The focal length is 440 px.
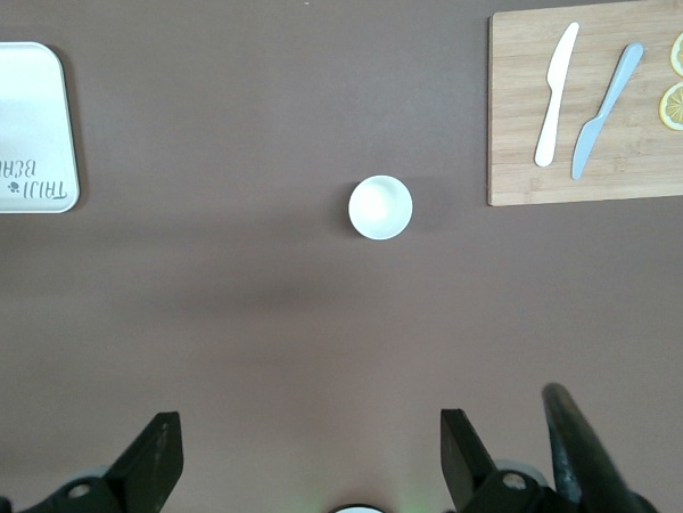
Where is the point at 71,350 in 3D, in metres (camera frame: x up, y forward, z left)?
(-0.144, 0.667, 0.414)

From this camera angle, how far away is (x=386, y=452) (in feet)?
2.274

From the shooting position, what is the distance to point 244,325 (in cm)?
65.1

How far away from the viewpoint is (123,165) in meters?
0.603

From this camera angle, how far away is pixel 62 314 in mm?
654

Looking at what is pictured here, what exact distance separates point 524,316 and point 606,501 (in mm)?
584

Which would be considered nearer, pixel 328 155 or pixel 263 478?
pixel 328 155

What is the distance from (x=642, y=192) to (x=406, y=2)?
0.398 m

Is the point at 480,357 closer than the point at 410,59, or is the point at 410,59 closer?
the point at 410,59

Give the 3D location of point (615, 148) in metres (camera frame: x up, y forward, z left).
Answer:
(0.141, 0.572, -0.358)

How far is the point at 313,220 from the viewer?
0.615 metres

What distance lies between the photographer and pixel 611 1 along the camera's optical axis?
0.545 meters

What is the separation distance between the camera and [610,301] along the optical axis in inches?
24.81

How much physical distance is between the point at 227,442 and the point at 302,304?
0.864 ft

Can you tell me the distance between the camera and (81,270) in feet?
2.095

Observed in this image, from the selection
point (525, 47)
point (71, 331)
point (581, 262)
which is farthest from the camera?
point (71, 331)

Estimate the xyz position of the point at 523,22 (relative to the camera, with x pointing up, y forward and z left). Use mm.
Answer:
(291, 543, -225)

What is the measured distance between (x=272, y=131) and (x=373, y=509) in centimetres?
60.9

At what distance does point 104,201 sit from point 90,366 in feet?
0.851

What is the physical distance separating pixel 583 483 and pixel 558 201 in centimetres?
55.9

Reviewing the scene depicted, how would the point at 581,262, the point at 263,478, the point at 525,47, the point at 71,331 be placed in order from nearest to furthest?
1. the point at 525,47
2. the point at 581,262
3. the point at 71,331
4. the point at 263,478

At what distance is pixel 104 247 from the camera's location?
63.0 cm

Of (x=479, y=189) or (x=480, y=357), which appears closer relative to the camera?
(x=479, y=189)
